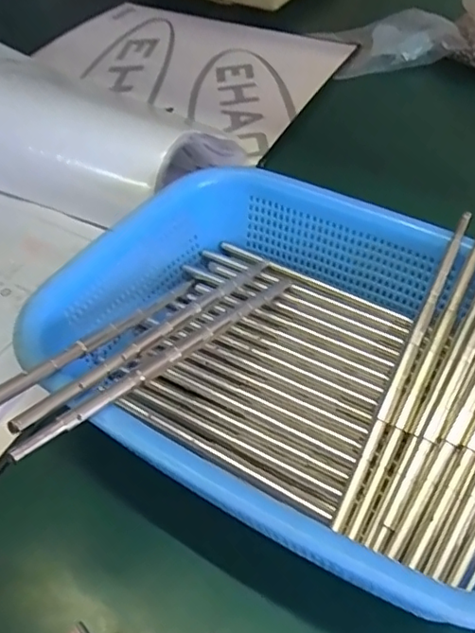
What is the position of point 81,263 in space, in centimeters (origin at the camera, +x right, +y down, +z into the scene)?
(-9.1, -3.1, 34.5)

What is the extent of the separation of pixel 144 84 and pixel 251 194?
30.5cm

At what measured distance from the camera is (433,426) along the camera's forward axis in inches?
11.15

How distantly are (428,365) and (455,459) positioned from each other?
0.053 meters

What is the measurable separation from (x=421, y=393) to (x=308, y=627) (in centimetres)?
13.0

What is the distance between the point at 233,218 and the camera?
1.377 feet

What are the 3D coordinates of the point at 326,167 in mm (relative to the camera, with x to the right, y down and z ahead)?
(94, -157, 597)

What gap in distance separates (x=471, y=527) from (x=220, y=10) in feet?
2.552

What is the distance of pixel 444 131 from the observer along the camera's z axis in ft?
2.131

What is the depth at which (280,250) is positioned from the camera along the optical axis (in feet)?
1.417

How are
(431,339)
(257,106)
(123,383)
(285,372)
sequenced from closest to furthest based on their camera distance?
(123,383)
(431,339)
(285,372)
(257,106)

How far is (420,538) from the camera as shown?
0.265 metres

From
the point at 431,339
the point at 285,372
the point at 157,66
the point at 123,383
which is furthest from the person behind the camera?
the point at 157,66

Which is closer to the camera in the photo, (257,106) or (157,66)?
(257,106)

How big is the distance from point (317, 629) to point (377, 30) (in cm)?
65.9

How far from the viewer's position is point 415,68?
0.641 meters

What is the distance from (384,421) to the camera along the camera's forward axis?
298mm

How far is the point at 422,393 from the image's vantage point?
0.986 feet

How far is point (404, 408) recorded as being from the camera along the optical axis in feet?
0.980

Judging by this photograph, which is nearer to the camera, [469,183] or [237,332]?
[237,332]

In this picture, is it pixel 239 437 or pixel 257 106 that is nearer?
pixel 239 437

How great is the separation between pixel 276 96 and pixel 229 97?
0.165 feet

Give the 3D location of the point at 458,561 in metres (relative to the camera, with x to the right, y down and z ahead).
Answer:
(0.100, 0.111, 0.258)
